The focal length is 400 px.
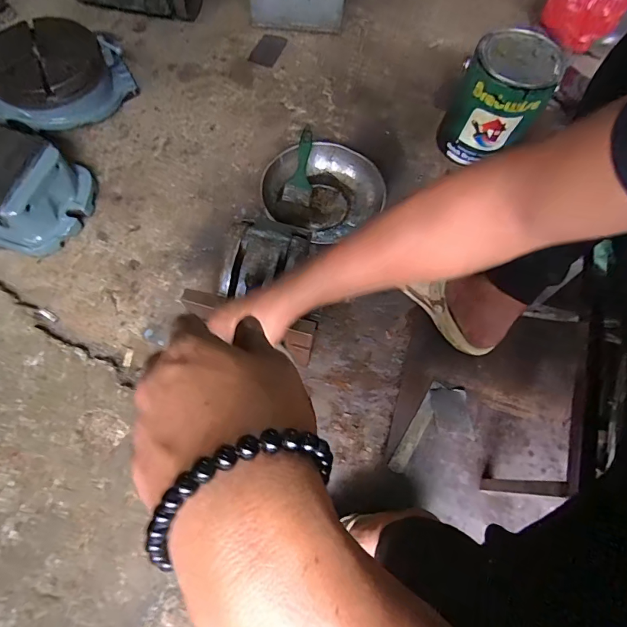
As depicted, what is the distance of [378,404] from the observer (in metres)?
0.702

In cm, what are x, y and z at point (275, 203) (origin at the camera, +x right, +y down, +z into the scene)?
(-8.1, -23.2, 83.2)

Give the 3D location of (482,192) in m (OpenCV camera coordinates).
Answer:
(0.122, -0.088, 0.297)

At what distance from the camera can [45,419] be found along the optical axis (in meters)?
0.625

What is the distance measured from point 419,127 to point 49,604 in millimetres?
1219

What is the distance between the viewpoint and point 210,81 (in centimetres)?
103.5

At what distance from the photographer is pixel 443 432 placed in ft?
2.237

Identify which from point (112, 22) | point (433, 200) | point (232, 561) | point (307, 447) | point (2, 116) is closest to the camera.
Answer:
point (232, 561)

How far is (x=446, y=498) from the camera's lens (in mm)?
650

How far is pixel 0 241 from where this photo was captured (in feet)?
2.465

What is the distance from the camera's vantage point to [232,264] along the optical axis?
1.811 feet

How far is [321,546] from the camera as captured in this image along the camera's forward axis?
11.2 cm

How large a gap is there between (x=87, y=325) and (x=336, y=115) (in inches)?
29.50

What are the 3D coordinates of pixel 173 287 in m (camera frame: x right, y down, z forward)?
(-0.273, -0.051, 0.754)

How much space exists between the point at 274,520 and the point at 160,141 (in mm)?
1003

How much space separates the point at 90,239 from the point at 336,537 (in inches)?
33.76

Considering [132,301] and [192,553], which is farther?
[132,301]

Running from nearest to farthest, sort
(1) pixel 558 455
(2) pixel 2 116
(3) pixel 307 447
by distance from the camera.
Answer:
(3) pixel 307 447 → (1) pixel 558 455 → (2) pixel 2 116

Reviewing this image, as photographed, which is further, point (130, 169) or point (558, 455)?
point (130, 169)

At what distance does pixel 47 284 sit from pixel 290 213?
1.662 feet

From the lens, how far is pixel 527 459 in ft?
2.249

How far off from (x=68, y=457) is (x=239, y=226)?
1.496 ft

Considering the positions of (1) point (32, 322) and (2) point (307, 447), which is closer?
(2) point (307, 447)
